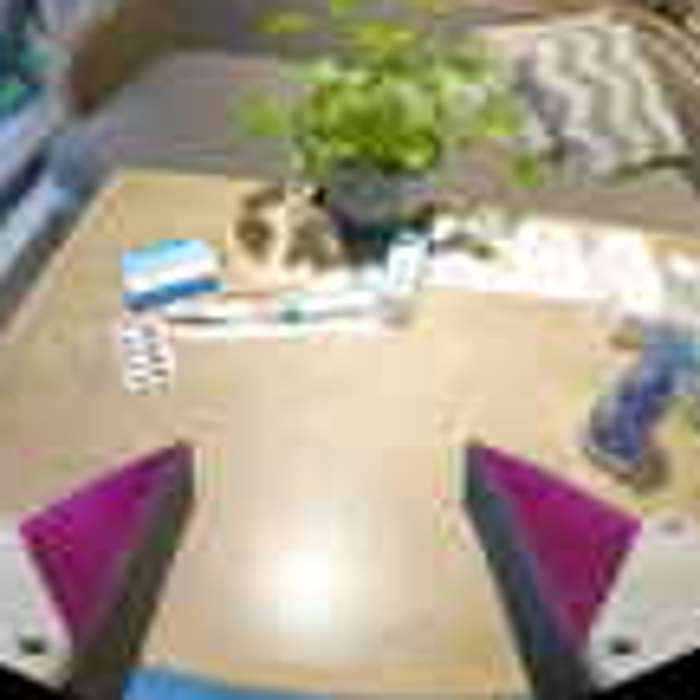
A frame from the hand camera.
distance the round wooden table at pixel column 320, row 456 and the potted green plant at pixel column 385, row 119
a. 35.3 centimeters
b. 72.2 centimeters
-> a. 35.3 centimeters
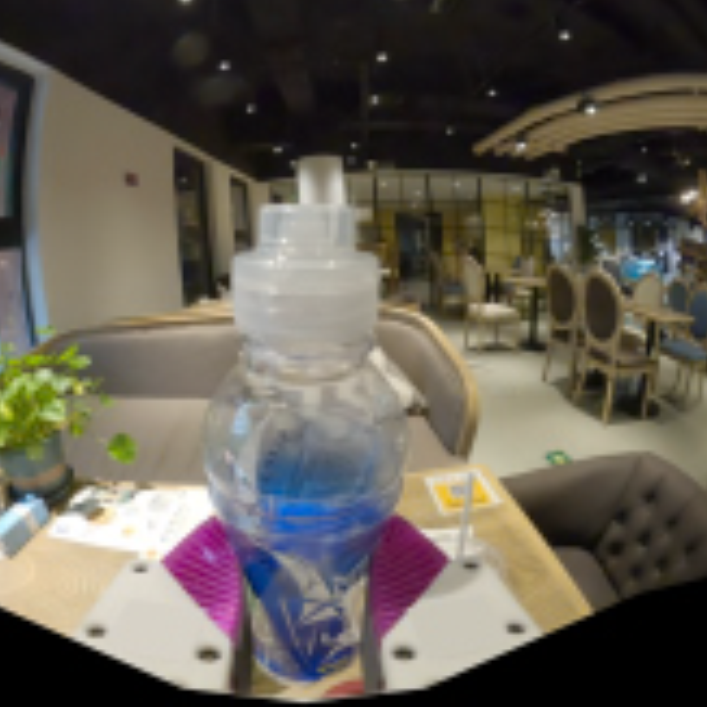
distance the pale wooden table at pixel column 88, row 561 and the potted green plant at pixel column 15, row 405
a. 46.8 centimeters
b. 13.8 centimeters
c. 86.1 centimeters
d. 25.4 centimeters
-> d. 25.4 centimeters
